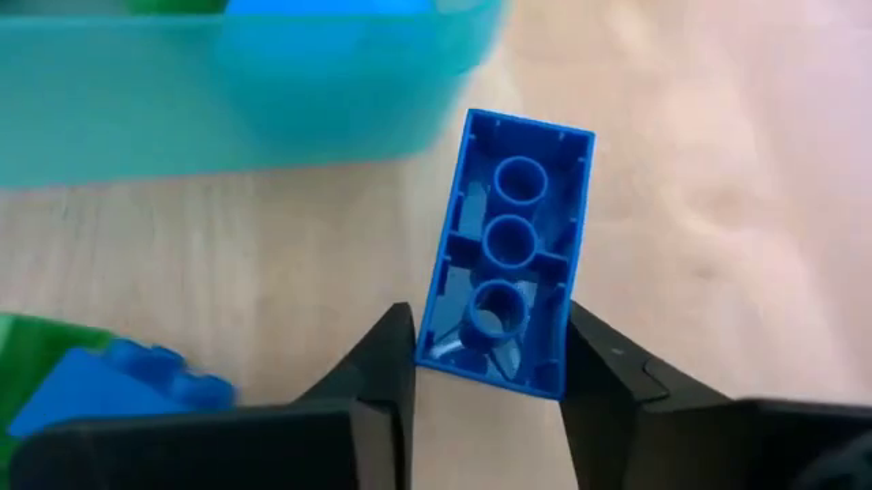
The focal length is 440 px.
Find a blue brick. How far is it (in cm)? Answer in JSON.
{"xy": [492, 339], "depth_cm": 9.0}
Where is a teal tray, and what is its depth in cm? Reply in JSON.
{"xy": [143, 95], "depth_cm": 10.0}
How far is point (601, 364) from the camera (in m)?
0.074
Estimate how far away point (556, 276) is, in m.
0.097
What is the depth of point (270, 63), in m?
0.096
